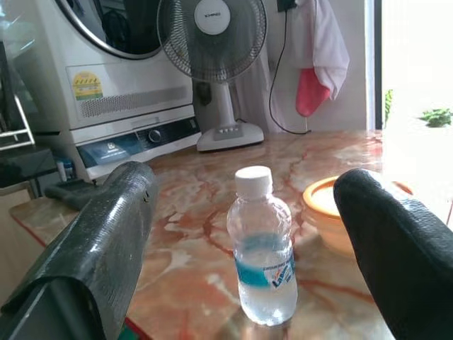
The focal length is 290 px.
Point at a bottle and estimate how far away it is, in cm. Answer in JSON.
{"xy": [264, 248], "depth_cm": 22.8}
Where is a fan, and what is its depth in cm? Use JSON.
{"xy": [212, 64], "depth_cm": 97.0}
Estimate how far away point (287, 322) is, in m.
0.254
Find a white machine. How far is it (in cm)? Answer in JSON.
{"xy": [105, 78], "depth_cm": 100.1}
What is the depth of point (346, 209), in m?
0.095
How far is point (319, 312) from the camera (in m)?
0.258
